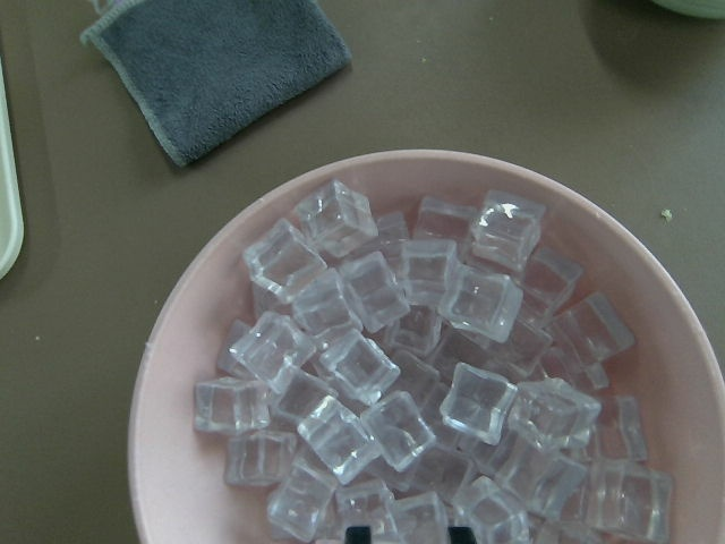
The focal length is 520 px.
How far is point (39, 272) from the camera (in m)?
0.332
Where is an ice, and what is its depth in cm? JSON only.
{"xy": [230, 402], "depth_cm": 23.6}
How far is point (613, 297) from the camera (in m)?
0.234
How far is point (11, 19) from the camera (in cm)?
36.9
